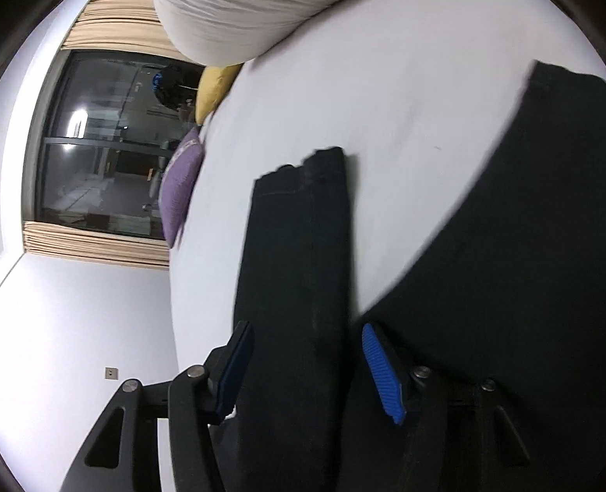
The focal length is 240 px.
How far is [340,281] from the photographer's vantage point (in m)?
0.144

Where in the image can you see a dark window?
(103,148)

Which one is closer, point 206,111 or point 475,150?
point 475,150

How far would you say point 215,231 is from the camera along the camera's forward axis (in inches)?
16.27

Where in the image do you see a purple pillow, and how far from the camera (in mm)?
[179, 187], 779 mm

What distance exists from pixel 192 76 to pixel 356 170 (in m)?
2.370

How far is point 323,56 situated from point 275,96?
110 mm

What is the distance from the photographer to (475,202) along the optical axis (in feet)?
0.288

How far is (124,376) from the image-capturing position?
1.076 m

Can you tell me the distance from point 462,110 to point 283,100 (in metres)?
0.246

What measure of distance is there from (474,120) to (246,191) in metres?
0.279

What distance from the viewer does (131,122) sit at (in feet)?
6.358

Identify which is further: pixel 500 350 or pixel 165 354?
pixel 165 354

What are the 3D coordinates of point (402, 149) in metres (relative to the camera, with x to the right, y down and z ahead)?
(0.057, -0.057, 0.124)

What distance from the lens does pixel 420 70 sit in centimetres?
11.1

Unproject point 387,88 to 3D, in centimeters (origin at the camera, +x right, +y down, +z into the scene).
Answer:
(5.8, -11.1, 13.4)

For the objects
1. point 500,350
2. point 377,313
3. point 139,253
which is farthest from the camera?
point 139,253

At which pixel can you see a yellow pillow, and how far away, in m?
(212, 90), 0.759 m

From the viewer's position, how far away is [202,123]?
0.964 m

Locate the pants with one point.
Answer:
[520,265]

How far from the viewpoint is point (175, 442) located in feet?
0.134

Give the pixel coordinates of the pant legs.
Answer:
(294,265)
